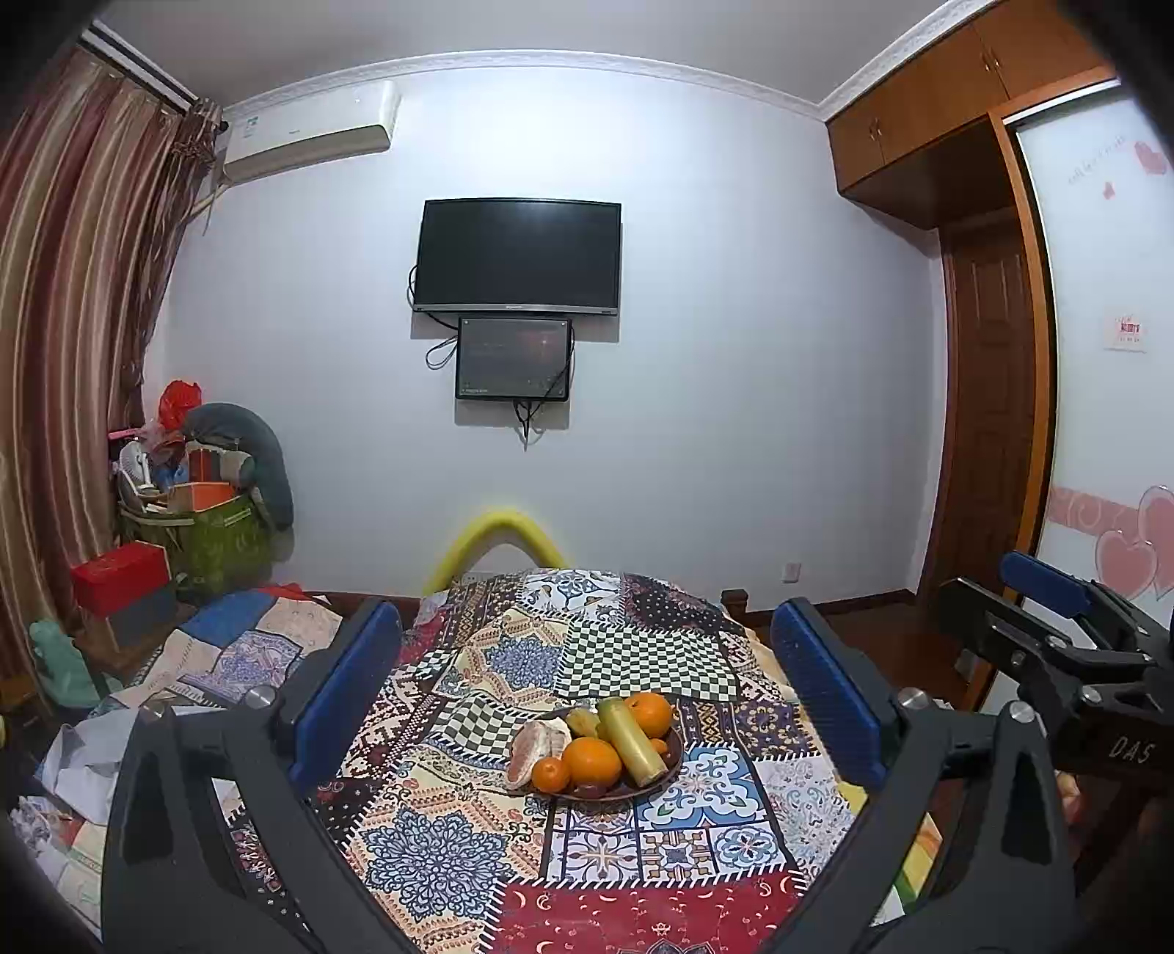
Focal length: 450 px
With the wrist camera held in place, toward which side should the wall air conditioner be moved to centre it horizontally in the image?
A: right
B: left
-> A: right
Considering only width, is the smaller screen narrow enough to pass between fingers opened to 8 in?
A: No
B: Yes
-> A: No
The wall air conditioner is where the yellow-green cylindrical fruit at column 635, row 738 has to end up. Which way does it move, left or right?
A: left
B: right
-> A: left
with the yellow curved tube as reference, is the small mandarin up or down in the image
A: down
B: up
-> A: down
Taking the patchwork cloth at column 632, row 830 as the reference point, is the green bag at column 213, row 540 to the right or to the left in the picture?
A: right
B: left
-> B: left
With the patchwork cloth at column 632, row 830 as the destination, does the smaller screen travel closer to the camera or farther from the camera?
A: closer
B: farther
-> A: closer
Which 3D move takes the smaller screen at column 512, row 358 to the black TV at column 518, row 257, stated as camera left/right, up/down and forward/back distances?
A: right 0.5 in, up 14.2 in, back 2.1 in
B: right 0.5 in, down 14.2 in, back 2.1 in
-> A: right 0.5 in, up 14.2 in, back 2.1 in
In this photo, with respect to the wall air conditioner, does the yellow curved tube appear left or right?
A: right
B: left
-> A: right
